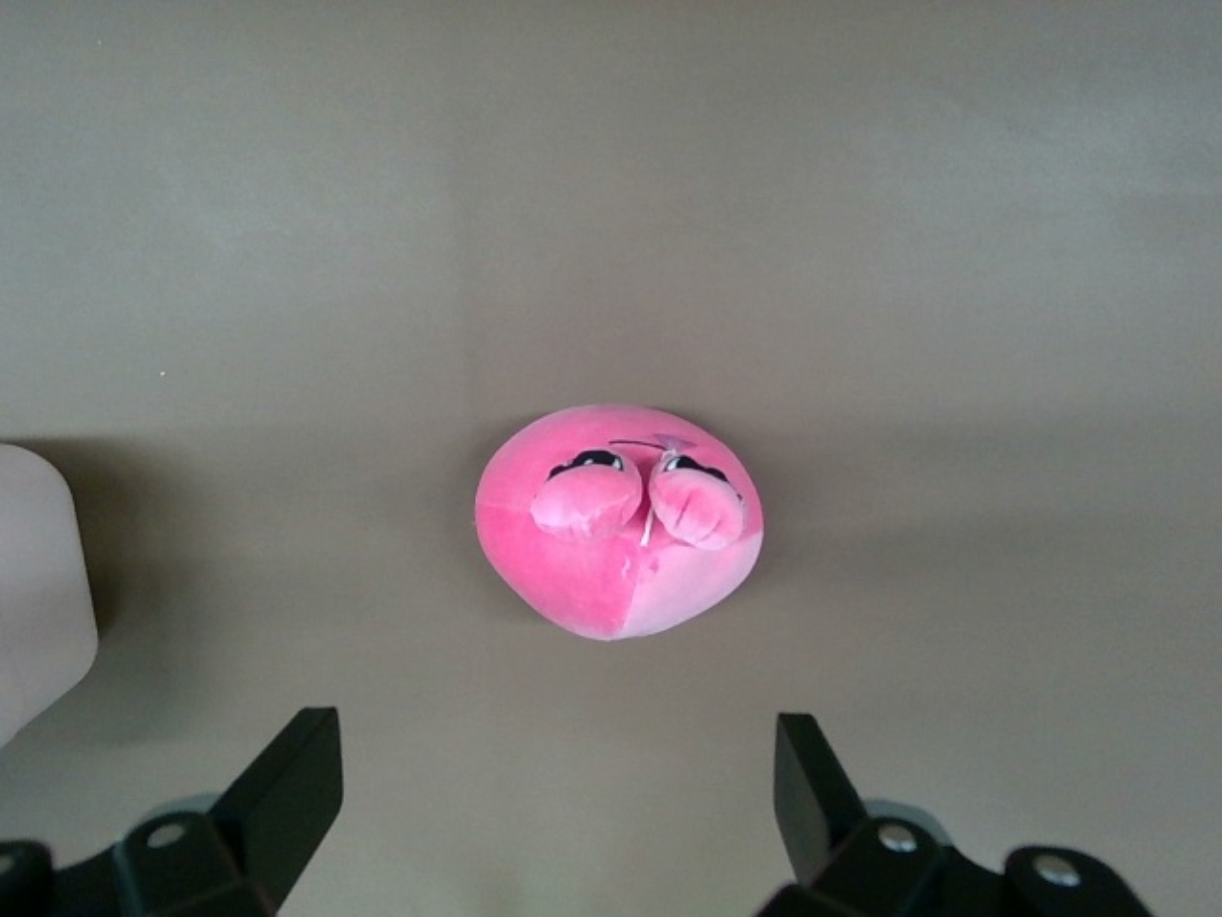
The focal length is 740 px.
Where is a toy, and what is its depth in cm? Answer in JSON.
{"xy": [623, 518], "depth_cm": 36.9}
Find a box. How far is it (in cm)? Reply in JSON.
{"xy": [37, 595], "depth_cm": 50.0}
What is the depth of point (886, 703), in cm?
59.1
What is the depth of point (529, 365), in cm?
53.4
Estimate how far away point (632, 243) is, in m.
0.516
